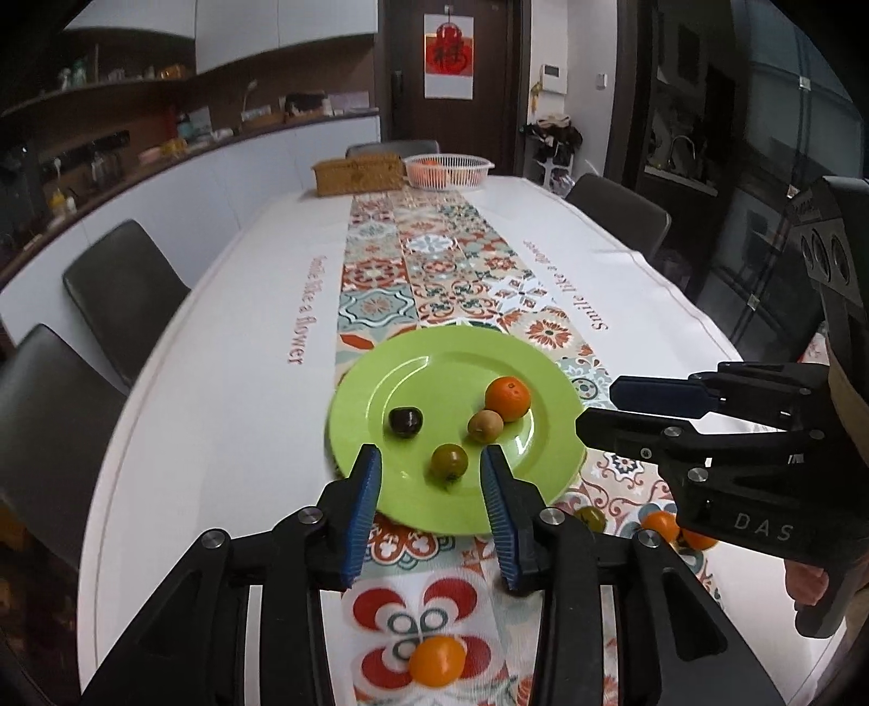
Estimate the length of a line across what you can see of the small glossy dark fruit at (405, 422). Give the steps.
Real size ≈ 2.7 cm
Edge pixels: (388, 422), (422, 422)
Size in pixels = 422 - 388 = 34 px
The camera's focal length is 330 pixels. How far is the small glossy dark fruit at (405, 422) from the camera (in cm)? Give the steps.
Depth = focal length × real size / size in pixels = 330 × 2.7 / 34 = 26.2 cm
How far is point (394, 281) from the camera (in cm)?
46.6
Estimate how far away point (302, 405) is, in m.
0.304
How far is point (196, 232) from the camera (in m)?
1.136
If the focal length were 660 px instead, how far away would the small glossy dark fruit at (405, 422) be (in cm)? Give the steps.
Depth = focal length × real size / size in pixels = 660 × 2.7 / 34 = 52.4 cm
